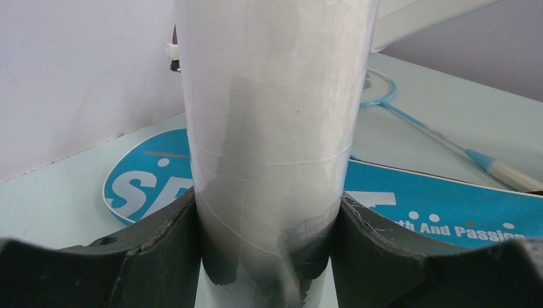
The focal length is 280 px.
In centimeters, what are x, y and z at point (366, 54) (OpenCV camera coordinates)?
(2.8, -3.0, 8.3)

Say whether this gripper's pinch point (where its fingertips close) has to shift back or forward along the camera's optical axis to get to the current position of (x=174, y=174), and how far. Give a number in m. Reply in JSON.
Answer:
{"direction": "forward", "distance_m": 0.331}

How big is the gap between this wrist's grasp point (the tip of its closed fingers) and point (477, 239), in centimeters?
30.4

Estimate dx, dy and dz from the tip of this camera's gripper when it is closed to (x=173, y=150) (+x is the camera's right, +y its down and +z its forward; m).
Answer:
(-0.189, -0.026, 0.379)

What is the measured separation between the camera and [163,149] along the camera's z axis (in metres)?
0.530

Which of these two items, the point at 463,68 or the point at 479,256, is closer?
the point at 479,256

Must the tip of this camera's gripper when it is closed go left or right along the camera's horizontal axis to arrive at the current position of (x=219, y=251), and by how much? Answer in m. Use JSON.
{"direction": "left", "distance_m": 0.018}

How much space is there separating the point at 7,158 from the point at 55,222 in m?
0.216

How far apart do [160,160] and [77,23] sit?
290 millimetres

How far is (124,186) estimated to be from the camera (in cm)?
46.0

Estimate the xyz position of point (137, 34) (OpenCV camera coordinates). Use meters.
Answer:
(-0.278, -0.245, 0.561)

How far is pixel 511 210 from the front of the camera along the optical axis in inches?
13.38

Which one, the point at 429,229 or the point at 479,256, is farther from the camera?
the point at 429,229

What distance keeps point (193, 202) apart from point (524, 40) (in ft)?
2.719

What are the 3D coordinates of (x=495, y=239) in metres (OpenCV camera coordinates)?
(0.254, 0.097, 0.311)

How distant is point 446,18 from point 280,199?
0.731 ft

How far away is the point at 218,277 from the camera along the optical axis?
0.370 feet

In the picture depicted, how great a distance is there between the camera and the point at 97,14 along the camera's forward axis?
50.6 centimetres

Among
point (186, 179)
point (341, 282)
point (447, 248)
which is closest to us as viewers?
point (447, 248)

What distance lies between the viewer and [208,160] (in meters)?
0.088

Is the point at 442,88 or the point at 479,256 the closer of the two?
the point at 479,256

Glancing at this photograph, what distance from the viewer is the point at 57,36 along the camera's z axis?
489mm

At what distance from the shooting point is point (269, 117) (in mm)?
75

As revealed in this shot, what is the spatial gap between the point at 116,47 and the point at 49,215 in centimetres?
33.6

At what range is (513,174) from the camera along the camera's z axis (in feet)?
1.345

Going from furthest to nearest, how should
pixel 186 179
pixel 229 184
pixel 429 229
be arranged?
pixel 186 179, pixel 429 229, pixel 229 184

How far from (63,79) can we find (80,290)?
62.0 cm
